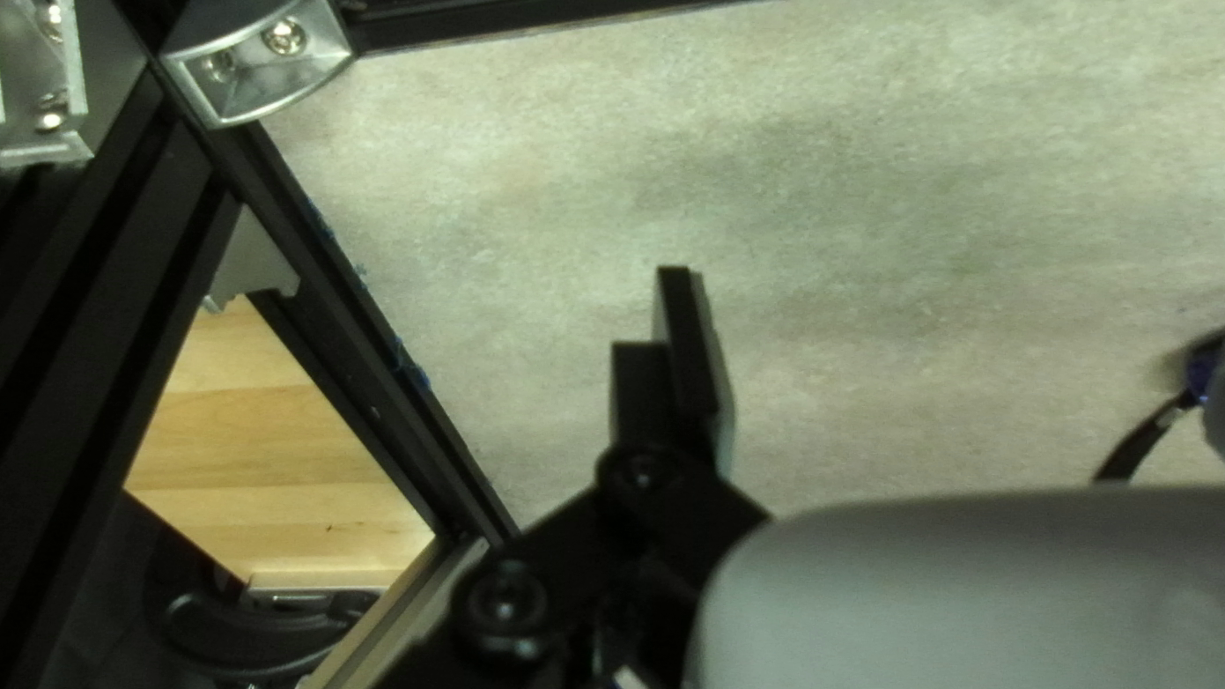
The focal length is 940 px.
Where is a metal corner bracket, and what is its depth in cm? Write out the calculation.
Position in the image: (258, 57)
Edges: (175, 80), (335, 10)
Size in pixels = √((335 - 175)² + (80 - 10)²) = 175 px
Physical size ≈ 3.4 cm
Depth = focal length × physical size / size in pixels = 940 × 3.4 / 175 = 18.3 cm
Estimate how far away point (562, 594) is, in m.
0.097
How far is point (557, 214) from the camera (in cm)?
23.6
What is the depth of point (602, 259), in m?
0.249
